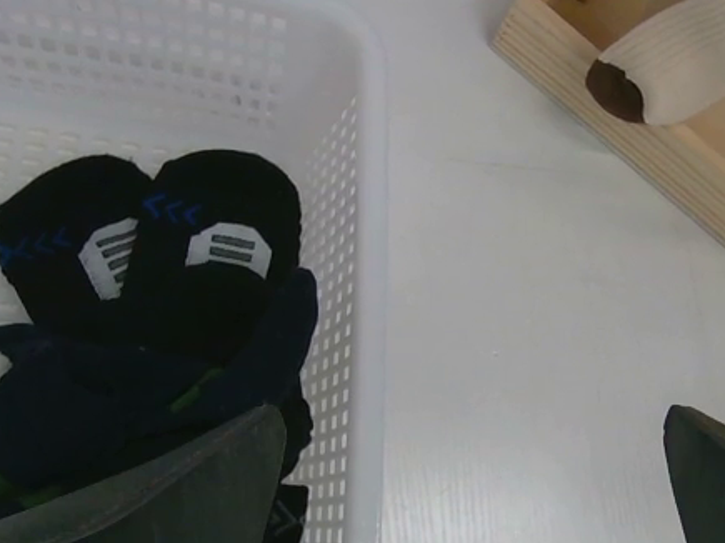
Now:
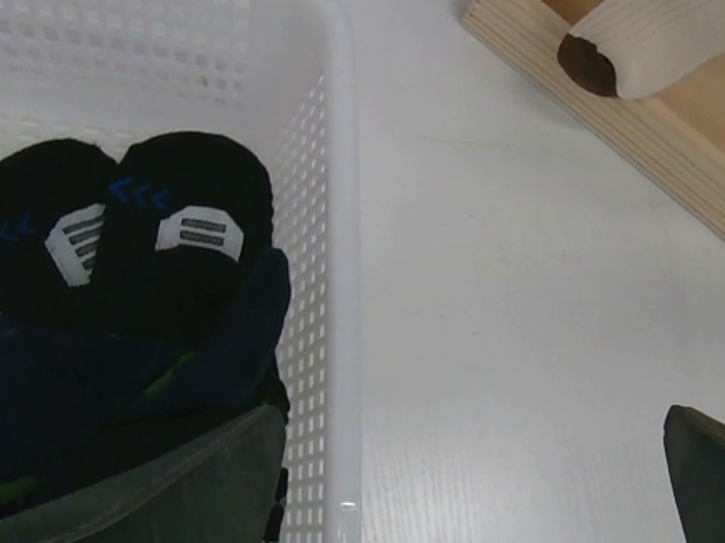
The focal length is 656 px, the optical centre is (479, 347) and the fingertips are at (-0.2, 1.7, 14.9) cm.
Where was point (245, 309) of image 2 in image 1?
[272, 327]
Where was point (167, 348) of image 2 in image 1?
[194, 363]
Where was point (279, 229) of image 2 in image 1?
[306, 247]
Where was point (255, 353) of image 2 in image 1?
[281, 371]
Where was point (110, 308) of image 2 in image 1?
[140, 322]
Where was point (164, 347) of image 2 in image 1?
[190, 362]
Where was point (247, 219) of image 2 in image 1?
[275, 236]
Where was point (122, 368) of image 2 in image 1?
[149, 382]
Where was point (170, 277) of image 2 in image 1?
[199, 292]
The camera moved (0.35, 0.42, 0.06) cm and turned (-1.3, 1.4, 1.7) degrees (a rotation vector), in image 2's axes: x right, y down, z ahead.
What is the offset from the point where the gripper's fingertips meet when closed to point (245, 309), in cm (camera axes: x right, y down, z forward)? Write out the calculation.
Match in image 1: (272, 327)
Lens distortion: small
With the camera's turn undone = (272, 327) rotated by (1.3, -1.4, -1.7) degrees = (253, 318)
Shift in y = 318 - 309 = 9 px, too small to triangulate
Depth by eye ~ 28.3 cm
Right of the camera = (x - centre x) * depth / focal length = (245 - 479) * 28.3 / 656 = -10.1 cm
Down from the camera = (y - centre y) * depth / focal length = (309 - 347) * 28.3 / 656 = -1.6 cm
From the fingertips = (right, down, depth) - fingertips = (-10.1, -1.6, 28.3) - (-0.2, 1.7, 14.9) = (-9.9, -3.3, 13.4) cm
Would closing now pinch that exact spot? no
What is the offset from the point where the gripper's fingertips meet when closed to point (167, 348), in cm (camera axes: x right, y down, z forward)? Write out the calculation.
Match in image 1: (194, 363)
Lens distortion: small
With the camera's turn undone = (194, 363) rotated by (1.3, -1.4, -1.7) degrees = (175, 357)
Shift in y = 357 - 348 = 9 px, too small to triangulate
Depth by eye ~ 31.1 cm
Right of the camera = (x - centre x) * depth / focal length = (167 - 479) * 31.1 / 656 = -14.8 cm
Down from the camera = (y - centre y) * depth / focal length = (348 - 347) * 31.1 / 656 = 0.0 cm
From the fingertips = (right, down, depth) - fingertips = (-14.8, 0.0, 31.1) - (-0.2, 1.7, 14.9) = (-14.6, -1.7, 16.2) cm
Would closing now pinch that exact spot? no
